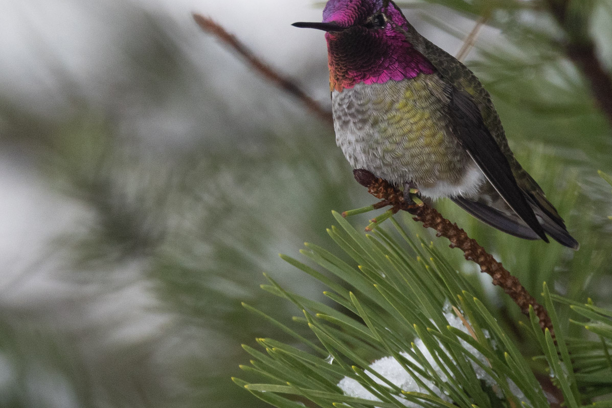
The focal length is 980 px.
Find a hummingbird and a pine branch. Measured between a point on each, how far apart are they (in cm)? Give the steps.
Hummingbird: at (423, 117), depth ≈ 25.1 cm
Pine branch: at (456, 242), depth ≈ 20.1 cm
Offset in the image plane ≈ 2.6 cm
Depth offset = 25.1 - 20.1 = 5.0 cm
Straight-line distance = sqrt(offset in the image plane^2 + depth offset^2) = sqrt(2.6^2 + 5.0^2) = 5.6 cm
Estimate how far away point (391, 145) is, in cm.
25.3
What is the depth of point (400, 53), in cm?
25.1
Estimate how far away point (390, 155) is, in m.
0.253
